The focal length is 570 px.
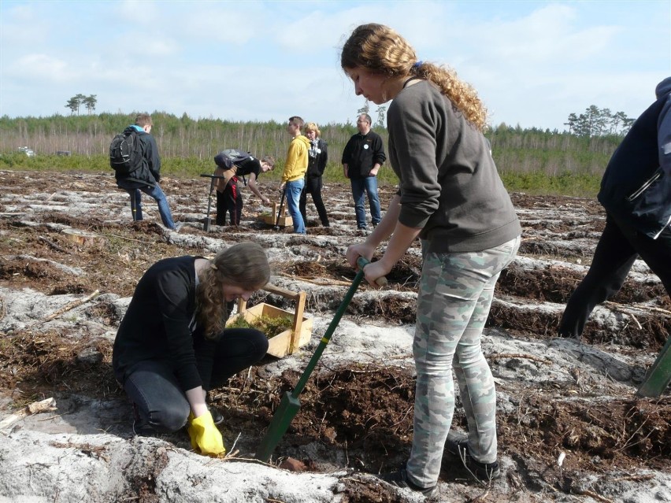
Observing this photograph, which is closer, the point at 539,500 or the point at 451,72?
the point at 451,72

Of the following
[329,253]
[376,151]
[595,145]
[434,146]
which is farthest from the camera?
[595,145]

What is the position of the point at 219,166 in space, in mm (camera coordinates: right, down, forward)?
(-1812, -1327, 8914)

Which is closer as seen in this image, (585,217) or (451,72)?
(451,72)

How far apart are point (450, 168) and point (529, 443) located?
1693 mm

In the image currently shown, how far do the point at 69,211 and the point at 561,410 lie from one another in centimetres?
922

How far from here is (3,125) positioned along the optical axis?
3825cm

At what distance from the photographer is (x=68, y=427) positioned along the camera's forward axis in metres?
3.19

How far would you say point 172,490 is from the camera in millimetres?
2303

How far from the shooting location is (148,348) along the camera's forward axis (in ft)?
10.0

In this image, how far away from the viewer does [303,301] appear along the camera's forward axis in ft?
12.8

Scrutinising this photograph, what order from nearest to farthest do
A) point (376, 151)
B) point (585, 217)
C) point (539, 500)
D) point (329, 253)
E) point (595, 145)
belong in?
point (539, 500) → point (329, 253) → point (376, 151) → point (585, 217) → point (595, 145)

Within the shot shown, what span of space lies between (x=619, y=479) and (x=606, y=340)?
2.07 m

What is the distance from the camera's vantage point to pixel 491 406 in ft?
8.30

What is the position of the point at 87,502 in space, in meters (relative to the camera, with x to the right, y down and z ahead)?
(-1.01, 1.02, 2.32)

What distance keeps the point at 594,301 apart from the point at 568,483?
1.59m

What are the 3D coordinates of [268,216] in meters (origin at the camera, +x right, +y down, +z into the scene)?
(-1.14, -0.61, 9.81)

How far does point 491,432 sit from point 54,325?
3255 mm

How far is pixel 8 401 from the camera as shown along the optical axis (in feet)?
11.1

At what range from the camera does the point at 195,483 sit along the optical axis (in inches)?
91.1

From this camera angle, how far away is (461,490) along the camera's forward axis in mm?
2682

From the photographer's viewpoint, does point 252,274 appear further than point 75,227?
No

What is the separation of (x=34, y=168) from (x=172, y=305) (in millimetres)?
22273
